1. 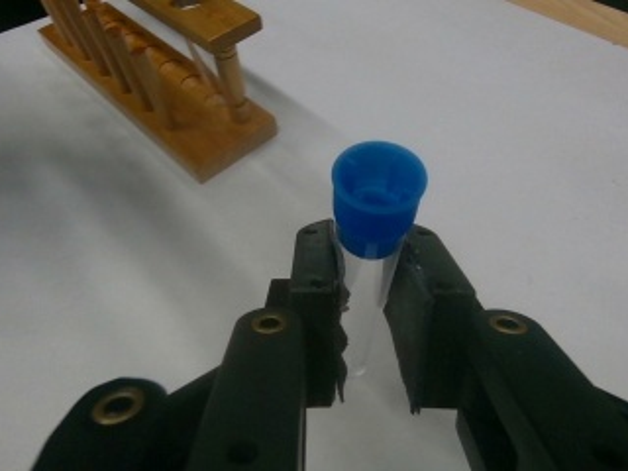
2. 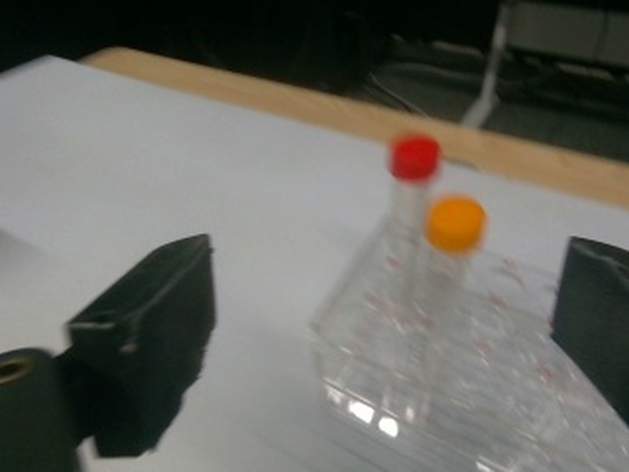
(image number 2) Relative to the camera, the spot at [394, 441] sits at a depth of 209 mm.
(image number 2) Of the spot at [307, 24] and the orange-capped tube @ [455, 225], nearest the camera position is the orange-capped tube @ [455, 225].
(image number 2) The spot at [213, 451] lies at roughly 213 mm from the camera.
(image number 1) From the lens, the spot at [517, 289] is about 225 mm away.
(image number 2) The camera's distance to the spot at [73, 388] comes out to 66 mm.
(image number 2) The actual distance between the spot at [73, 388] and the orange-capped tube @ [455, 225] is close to 117 mm.
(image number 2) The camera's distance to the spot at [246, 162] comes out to 387 mm.
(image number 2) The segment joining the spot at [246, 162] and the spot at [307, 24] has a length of 1254 mm.
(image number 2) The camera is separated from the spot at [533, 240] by 297 mm.
